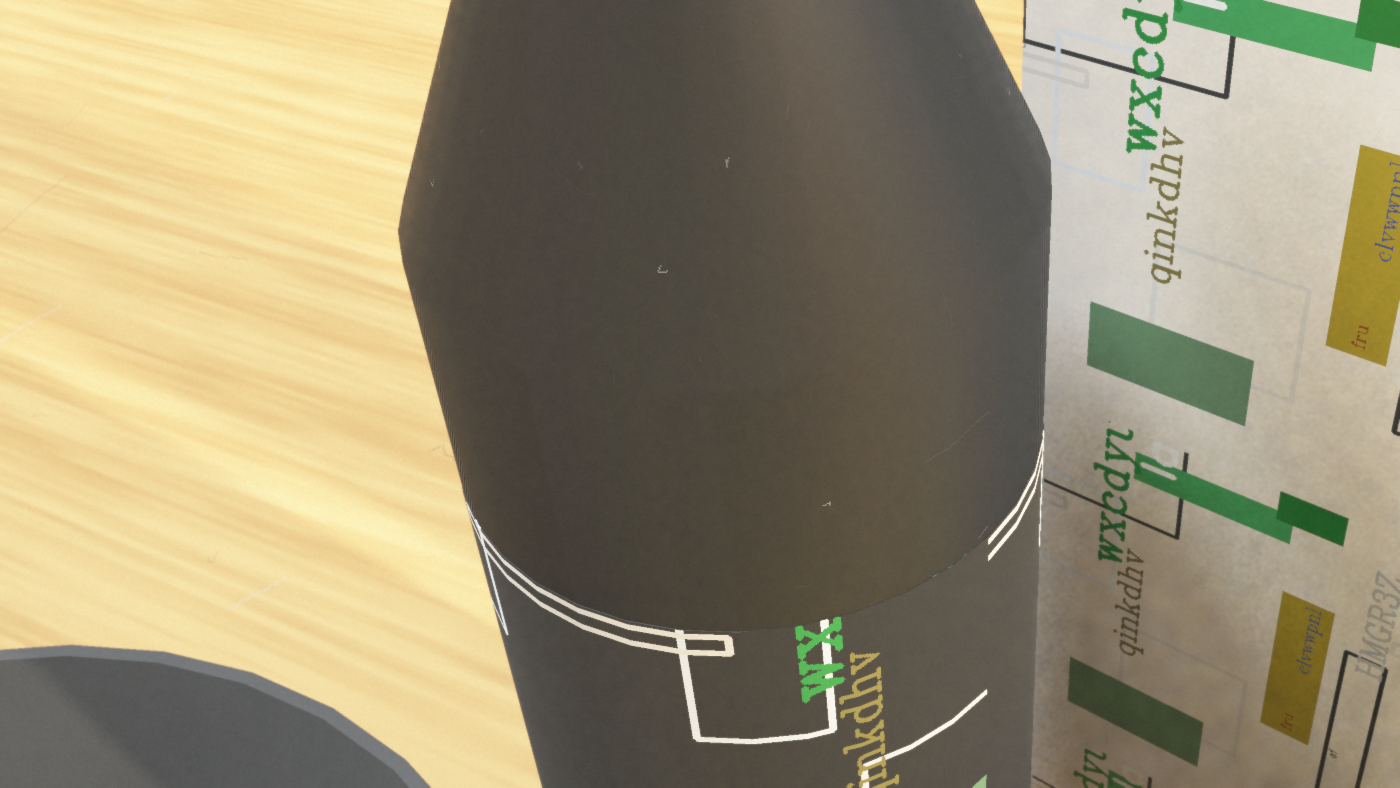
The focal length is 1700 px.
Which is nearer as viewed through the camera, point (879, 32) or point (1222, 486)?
point (879, 32)

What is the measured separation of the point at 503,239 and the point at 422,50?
468 mm

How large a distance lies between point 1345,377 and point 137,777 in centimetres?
24.9

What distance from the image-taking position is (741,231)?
0.165 m

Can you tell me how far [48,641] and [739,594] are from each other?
27.9 cm

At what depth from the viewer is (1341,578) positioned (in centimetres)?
24.7

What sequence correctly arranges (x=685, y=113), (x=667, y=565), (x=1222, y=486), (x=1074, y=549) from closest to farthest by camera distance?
1. (x=685, y=113)
2. (x=667, y=565)
3. (x=1222, y=486)
4. (x=1074, y=549)

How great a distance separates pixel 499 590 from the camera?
0.708ft

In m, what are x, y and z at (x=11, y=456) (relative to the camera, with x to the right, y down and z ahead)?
(-0.190, 0.017, 0.468)

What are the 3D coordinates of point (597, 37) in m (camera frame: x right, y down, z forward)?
(-0.010, -0.034, 0.161)

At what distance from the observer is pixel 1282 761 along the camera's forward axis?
0.278 meters

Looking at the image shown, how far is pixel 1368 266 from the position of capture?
214 millimetres

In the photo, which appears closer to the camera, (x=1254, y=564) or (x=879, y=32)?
(x=879, y=32)

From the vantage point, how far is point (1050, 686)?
308 millimetres

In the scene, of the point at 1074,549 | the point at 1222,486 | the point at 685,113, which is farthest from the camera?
the point at 1074,549

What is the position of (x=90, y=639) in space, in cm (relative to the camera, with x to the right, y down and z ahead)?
(-14.8, 5.9, 41.2)

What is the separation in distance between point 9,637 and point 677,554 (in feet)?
0.938

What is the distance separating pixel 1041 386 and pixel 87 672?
0.739 ft

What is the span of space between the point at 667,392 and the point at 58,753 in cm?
23.3

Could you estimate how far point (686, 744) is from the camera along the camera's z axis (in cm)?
20.8

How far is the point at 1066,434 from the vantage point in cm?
26.7

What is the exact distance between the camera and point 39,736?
0.349 metres
